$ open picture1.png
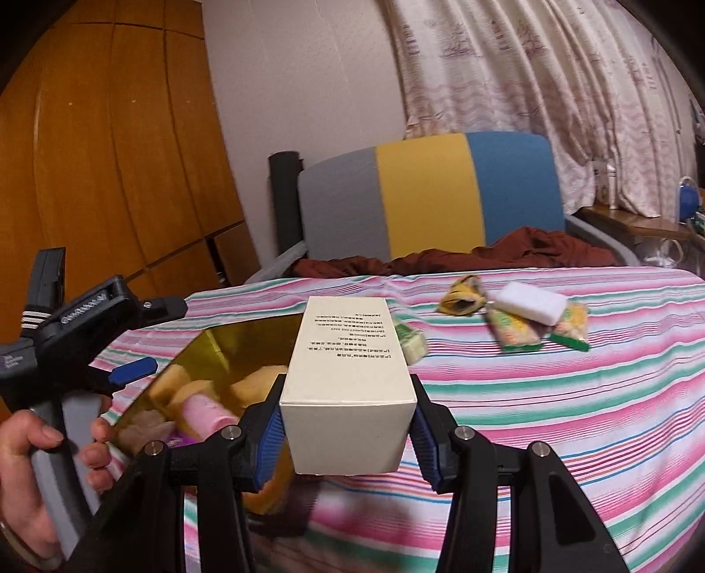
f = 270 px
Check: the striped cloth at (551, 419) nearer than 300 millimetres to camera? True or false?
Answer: true
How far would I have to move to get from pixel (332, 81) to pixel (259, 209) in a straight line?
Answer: 846 millimetres
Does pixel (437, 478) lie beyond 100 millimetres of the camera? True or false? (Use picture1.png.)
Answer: false
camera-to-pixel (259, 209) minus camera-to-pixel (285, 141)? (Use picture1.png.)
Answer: 244 millimetres
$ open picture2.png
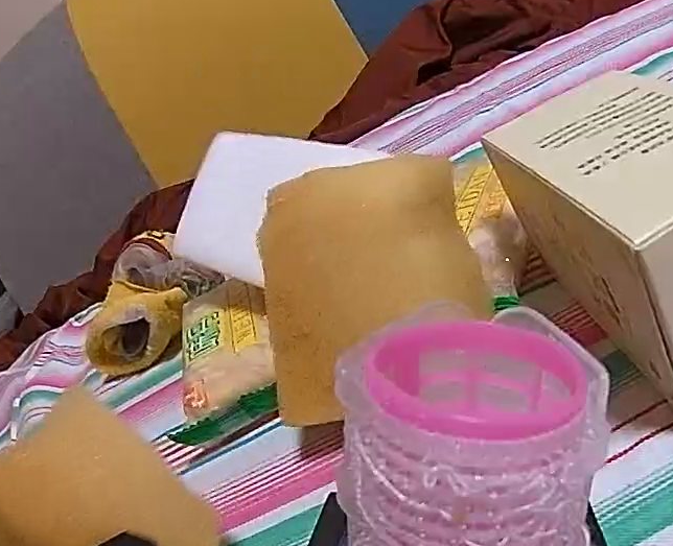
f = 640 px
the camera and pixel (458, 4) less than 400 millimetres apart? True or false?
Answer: false
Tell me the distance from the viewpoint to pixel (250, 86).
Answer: 929 millimetres
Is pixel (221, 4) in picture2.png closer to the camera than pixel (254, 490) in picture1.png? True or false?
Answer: false
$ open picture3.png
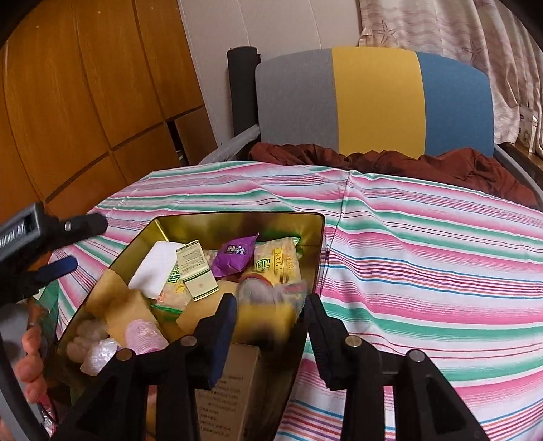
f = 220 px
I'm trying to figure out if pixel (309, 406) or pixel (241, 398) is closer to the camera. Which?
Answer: pixel (241, 398)
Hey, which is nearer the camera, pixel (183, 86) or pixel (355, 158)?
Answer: pixel (355, 158)
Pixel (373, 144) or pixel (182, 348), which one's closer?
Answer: pixel (182, 348)
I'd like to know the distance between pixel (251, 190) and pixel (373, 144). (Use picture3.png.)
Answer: 662 millimetres
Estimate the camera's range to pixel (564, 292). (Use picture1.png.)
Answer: 356 millimetres
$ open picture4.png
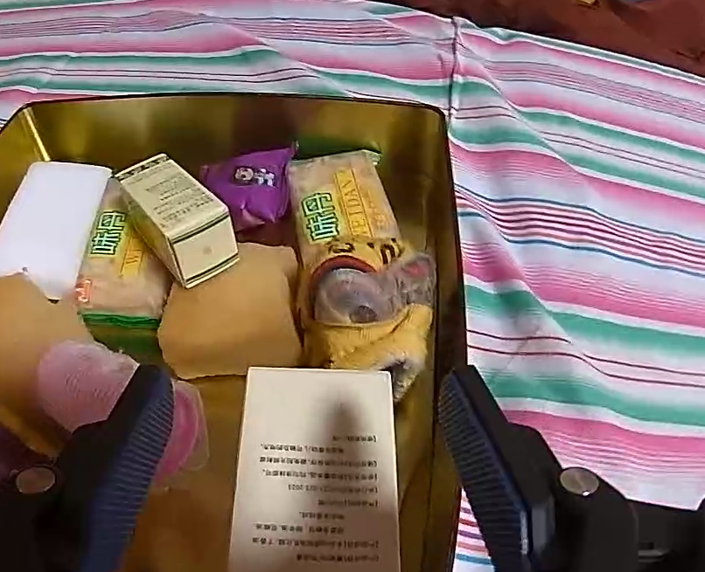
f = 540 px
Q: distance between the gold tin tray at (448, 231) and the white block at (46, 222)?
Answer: 212 millimetres
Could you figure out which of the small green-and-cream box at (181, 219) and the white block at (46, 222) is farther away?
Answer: the white block
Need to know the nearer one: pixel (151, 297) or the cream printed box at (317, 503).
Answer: the cream printed box at (317, 503)
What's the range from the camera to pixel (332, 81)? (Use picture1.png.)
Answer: 1009 millimetres
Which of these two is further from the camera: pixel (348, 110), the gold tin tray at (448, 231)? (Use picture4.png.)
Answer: pixel (348, 110)
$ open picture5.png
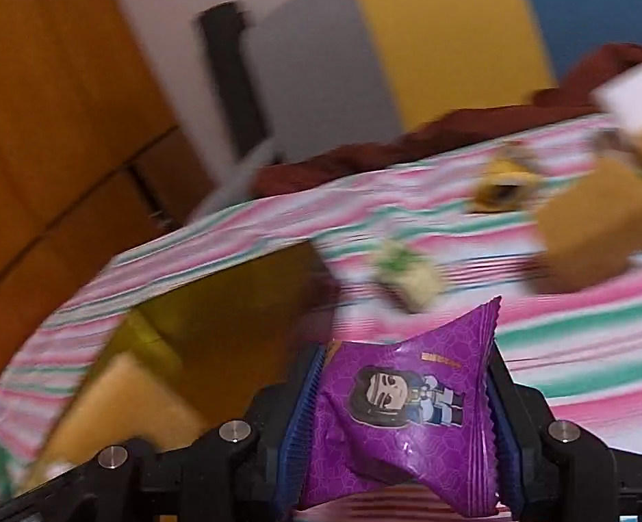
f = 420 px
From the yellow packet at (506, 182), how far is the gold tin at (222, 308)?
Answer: 296 millimetres
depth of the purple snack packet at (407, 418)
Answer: 88 millimetres
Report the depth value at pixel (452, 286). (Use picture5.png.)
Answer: 295 millimetres
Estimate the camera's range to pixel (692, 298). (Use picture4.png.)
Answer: 271 millimetres
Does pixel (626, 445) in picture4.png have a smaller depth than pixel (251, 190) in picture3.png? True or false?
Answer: true
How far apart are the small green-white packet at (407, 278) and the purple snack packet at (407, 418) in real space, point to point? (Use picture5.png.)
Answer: 196 millimetres
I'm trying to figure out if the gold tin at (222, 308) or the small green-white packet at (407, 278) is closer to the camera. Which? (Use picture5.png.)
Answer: the small green-white packet
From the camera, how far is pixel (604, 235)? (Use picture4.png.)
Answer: 293 millimetres
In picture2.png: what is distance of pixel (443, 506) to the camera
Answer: 83 millimetres
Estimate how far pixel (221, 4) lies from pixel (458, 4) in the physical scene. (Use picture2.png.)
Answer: 457 millimetres
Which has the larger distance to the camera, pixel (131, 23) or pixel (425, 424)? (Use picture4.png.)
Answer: pixel (131, 23)
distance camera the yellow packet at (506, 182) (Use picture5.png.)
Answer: 316 millimetres
